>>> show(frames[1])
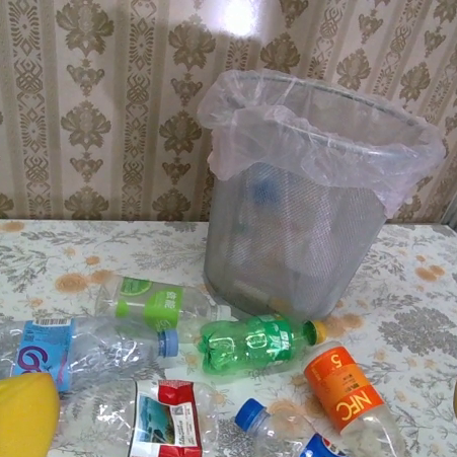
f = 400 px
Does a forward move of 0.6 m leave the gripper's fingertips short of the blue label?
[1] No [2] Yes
1
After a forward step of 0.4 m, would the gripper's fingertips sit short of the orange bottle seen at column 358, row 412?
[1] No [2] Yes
1
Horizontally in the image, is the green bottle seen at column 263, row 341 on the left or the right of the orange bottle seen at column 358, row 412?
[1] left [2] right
1
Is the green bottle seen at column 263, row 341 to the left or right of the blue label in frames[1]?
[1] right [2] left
1
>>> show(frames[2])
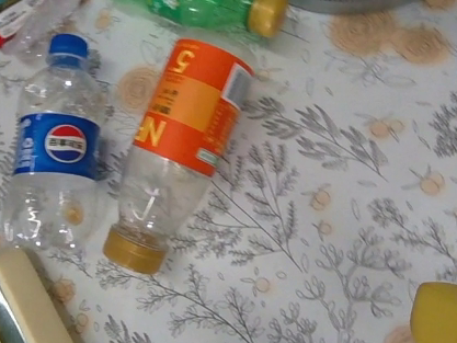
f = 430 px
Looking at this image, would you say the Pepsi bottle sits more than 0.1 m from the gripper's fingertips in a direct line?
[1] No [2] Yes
2
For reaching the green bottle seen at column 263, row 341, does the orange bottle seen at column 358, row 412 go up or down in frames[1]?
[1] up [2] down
1
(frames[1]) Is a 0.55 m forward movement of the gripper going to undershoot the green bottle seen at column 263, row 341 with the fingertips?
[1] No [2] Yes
1
